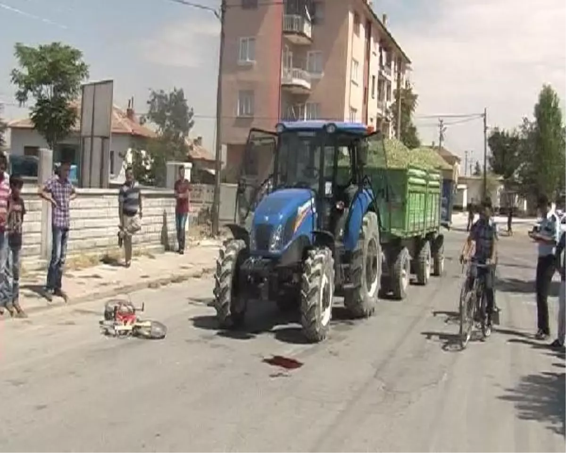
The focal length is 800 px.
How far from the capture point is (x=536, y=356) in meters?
10.2

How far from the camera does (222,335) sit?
10.3 m

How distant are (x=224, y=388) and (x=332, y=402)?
3.47 feet

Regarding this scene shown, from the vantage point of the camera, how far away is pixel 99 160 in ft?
68.5

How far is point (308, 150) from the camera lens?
37.9ft

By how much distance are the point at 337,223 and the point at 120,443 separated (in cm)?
617

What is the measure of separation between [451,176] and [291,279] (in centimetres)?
1699

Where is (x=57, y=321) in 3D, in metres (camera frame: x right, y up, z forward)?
(-3.10, -1.30, 10.98)

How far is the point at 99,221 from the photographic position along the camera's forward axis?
1684 cm

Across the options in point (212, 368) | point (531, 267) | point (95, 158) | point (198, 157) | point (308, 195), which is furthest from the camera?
point (198, 157)

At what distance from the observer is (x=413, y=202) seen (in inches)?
610

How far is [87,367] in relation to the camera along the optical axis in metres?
8.18

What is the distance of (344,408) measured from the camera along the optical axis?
7.14 m

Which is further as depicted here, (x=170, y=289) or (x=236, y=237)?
(x=170, y=289)

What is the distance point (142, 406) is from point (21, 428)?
108 cm

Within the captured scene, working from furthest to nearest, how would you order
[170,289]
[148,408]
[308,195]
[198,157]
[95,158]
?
[198,157], [95,158], [170,289], [308,195], [148,408]

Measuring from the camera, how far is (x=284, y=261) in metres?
10.1

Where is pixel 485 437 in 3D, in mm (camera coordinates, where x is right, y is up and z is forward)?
(1648, -1717, 6496)

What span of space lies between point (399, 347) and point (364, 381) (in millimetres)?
2110

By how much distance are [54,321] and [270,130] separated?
419 centimetres

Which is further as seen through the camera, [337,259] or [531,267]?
[531,267]

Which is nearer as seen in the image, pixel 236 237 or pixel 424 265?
pixel 236 237

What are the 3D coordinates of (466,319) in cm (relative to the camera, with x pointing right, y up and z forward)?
(245, -124, 1066)
